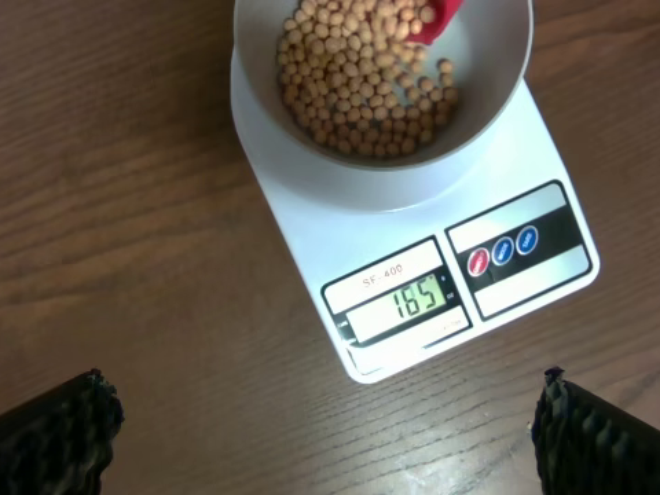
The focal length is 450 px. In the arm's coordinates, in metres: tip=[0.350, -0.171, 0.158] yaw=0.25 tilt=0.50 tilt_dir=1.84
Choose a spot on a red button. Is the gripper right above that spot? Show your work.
Red button: pixel (480, 259)
Going straight down, the gripper lands at: (329, 323)
Offset right in the picture ≈ 0.080 m
Offset up in the picture ≈ 0.036 m
Picture right, in the arm's axes = (cos(yaw), sin(yaw)) = (cos(0.25), sin(0.25)) = (0.969, 0.247)
Picture up, in the arm's axes = (-sin(yaw), cos(yaw)) = (-0.247, 0.969)
Move = offset right · picture right + offset up · picture up = 0.080 · (0.969, 0.247) + 0.036 · (-0.247, 0.969) = (0.069, 0.055) m
Target = tip + move = (0.350, -0.171) + (0.069, 0.055) = (0.419, -0.116) m
Distance to move = √(0.069² + 0.055²) = 0.088 m
Lined up (within 0.02 m)? 0.088 ≥ 0.02, so no
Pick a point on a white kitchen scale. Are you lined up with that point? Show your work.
White kitchen scale: pixel (425, 272)
Going straight down, the gripper lands at: (329, 323)
Offset right in the picture ≈ 0.051 m
Offset up in the picture ≈ 0.028 m
Picture right, in the arm's axes = (cos(yaw), sin(yaw)) = (cos(0.25), sin(0.25)) = (0.969, 0.247)
Picture up, in the arm's axes = (-sin(yaw), cos(yaw)) = (-0.247, 0.969)
Move = offset right · picture right + offset up · picture up = 0.051 · (0.969, 0.247) + 0.028 · (-0.247, 0.969) = (0.043, 0.040) m
Target = tip + move = (0.350, -0.171) + (0.043, 0.040) = (0.393, -0.131) m
Distance to move = √(0.043² + 0.040²) = 0.059 m
Lined up (within 0.02 m)? 0.059 ≥ 0.02, so no
